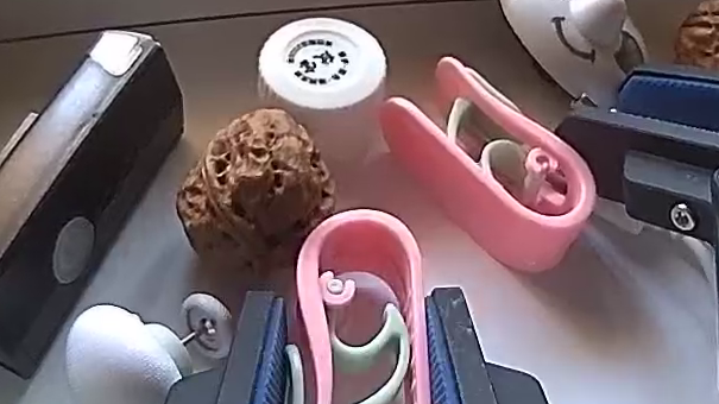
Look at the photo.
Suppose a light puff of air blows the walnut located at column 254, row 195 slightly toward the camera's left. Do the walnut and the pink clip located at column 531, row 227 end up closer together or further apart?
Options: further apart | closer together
further apart

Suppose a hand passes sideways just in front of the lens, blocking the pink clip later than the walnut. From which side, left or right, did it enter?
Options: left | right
left

